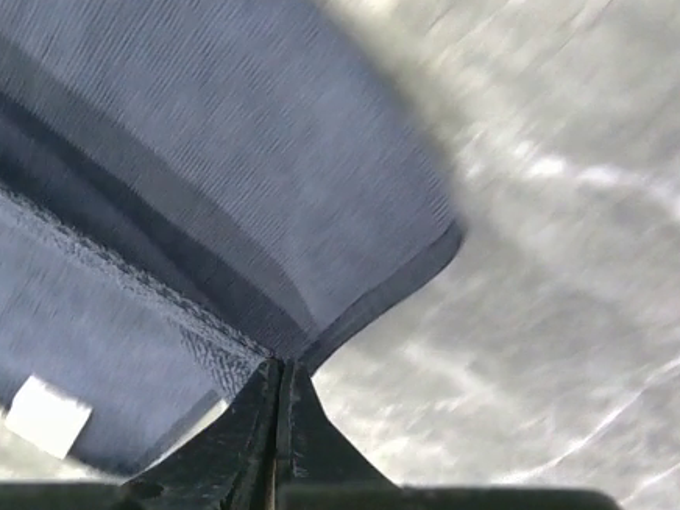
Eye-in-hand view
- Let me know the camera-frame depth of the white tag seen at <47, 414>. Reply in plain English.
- Roughly 21.8 centimetres from the viewpoint.
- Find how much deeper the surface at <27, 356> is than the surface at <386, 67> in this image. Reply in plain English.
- 7.1 centimetres more distance.
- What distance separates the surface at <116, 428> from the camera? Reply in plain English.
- Approximately 22.2 centimetres.
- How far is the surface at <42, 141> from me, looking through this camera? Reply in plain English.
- Looks like 15.0 centimetres.
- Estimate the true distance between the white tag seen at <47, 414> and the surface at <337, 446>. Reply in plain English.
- My estimate is 17.0 centimetres.
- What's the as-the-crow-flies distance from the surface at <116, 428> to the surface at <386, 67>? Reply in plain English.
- They're about 16.6 centimetres apart.
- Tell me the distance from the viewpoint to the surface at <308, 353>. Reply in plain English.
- It's 18.5 centimetres away.
